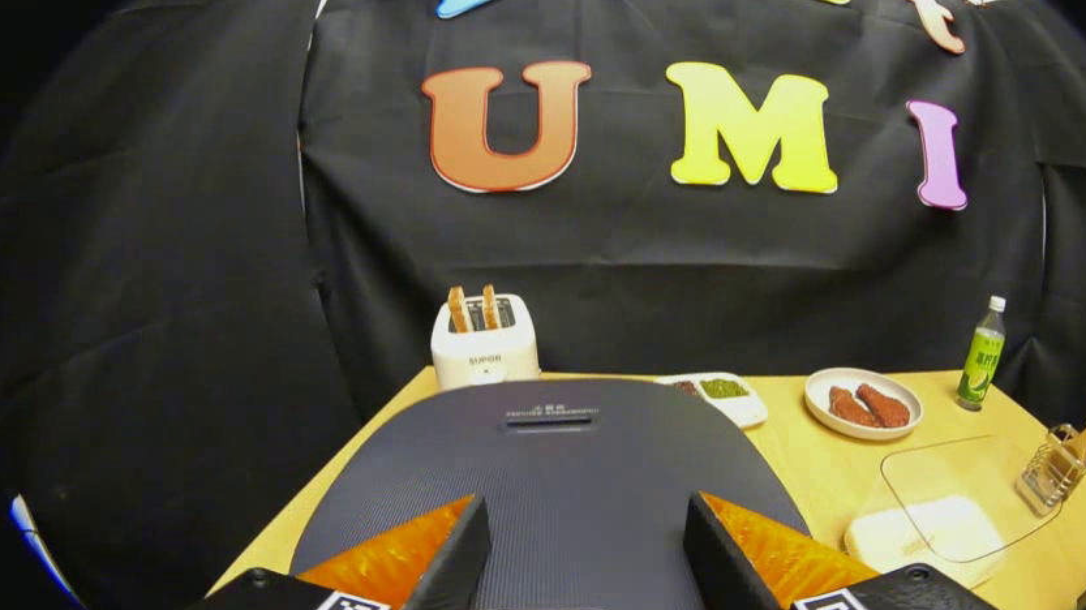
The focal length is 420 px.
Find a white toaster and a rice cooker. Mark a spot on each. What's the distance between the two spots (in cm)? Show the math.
White toaster: pixel (484, 342), depth ≈ 43.2 cm
Rice cooker: pixel (575, 463), depth ≈ 18.7 cm
Difference across the image ≈ 12.5 cm
Depth difference = 43.2 - 18.7 = 24.5 cm
Distance = √(difference across the image² + depth difference²) = √(12.5² + 24.5²) = 27.5 cm
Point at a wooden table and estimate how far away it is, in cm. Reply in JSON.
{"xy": [810, 475], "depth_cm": 41.5}
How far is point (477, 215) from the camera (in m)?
0.669
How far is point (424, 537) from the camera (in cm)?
11.1
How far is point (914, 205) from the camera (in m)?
0.617
